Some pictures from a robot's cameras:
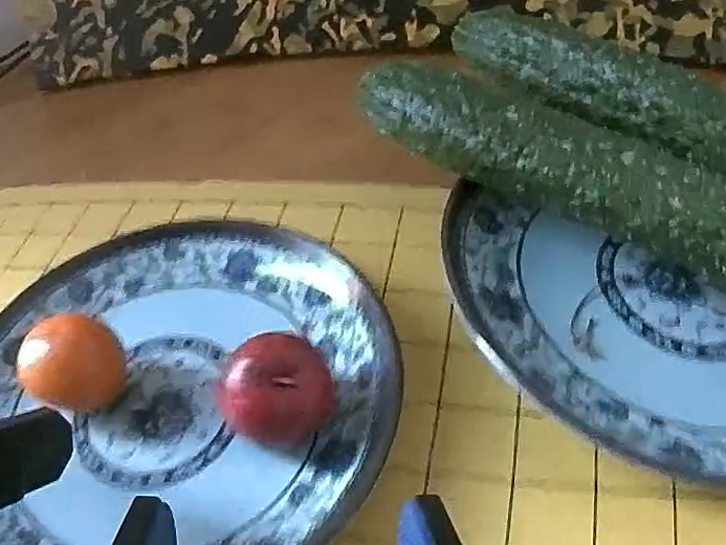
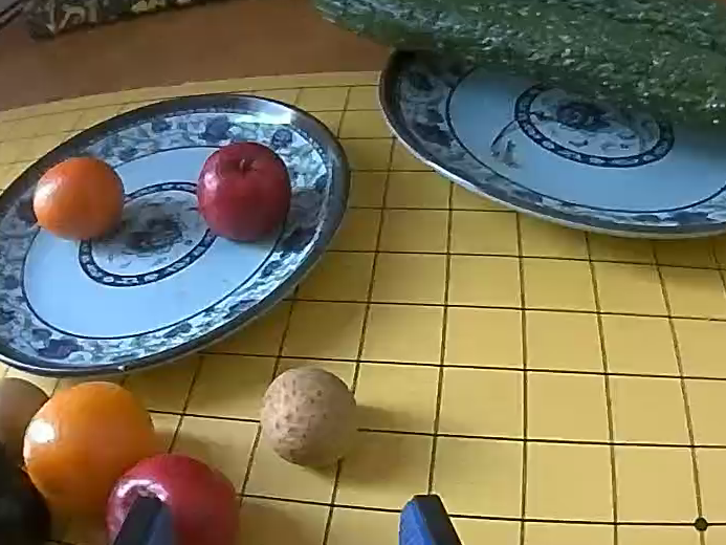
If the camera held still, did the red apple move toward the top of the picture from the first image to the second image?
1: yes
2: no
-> 1
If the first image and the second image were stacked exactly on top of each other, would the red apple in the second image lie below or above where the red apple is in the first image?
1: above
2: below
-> 1
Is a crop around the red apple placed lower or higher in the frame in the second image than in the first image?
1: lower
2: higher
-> 2
